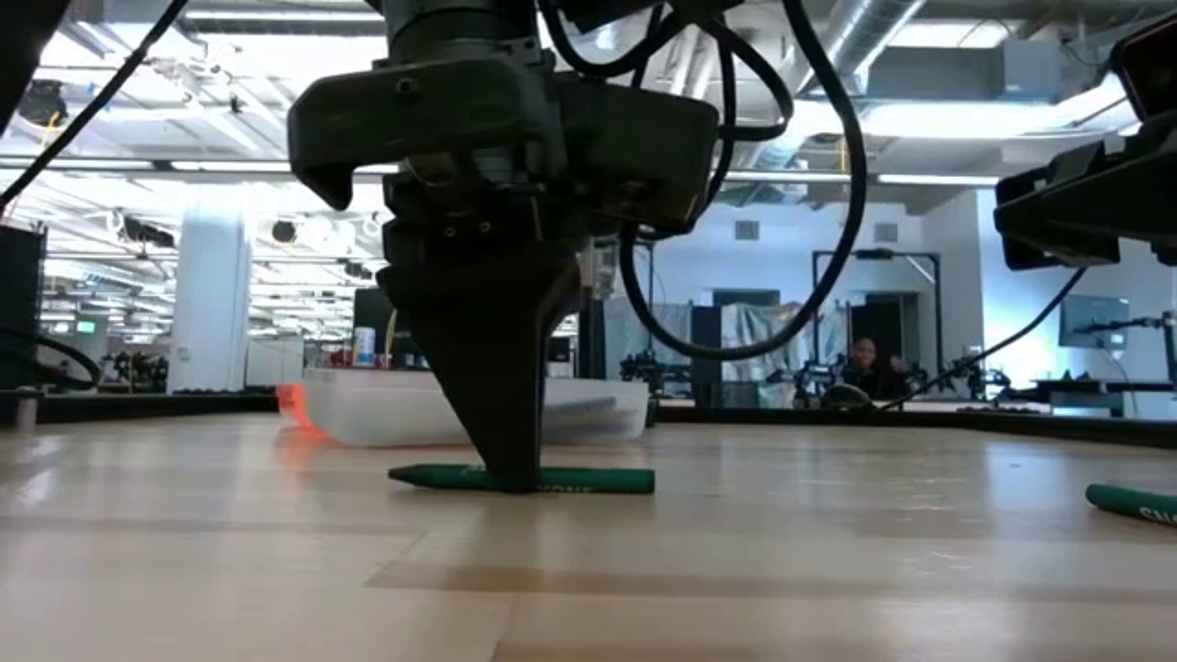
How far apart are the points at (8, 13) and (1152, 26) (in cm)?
58.7
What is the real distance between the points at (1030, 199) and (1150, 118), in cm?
8.7
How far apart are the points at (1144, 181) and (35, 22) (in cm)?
56.6
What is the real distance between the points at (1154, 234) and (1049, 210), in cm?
4.0
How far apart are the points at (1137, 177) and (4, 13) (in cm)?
56.7
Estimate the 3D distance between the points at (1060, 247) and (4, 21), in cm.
56.7
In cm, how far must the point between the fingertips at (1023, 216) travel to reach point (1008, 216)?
1.1
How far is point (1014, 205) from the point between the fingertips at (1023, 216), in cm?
1.4
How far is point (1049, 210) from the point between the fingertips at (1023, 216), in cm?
1.4
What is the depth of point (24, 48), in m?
0.351
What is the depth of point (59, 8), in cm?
35.1
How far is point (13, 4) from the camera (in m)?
0.336
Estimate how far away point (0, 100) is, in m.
0.356
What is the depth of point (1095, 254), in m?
0.283
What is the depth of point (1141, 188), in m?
0.241
